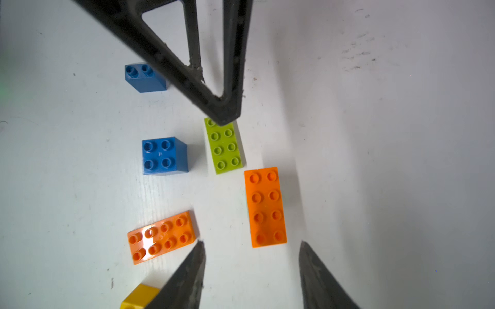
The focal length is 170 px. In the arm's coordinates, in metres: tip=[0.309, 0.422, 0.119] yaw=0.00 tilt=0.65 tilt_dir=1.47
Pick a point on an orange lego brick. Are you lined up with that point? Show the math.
Orange lego brick: pixel (265, 208)
Going straight down, the gripper lands at: (241, 218)
Error right in the image ≈ 0.020 m
Error up in the image ≈ 0.016 m
Image right, in the arm's axes = (cos(yaw), sin(yaw)) = (cos(0.00), sin(0.00)) = (1.000, 0.000)
Image up, in the arm's axes = (-sin(yaw), cos(yaw)) = (0.000, 1.000)
Move = error right × image right + error up × image up = 0.020 × (1.000, 0.000) + 0.016 × (0.000, 1.000) = (0.020, 0.016) m
Goal = tip + move = (0.309, 0.422) + (0.020, 0.016) = (0.329, 0.438) m
Distance to move = √(0.020² + 0.016²) = 0.026 m
Lined up (within 0.02 m)? 0.026 ≥ 0.02, so no
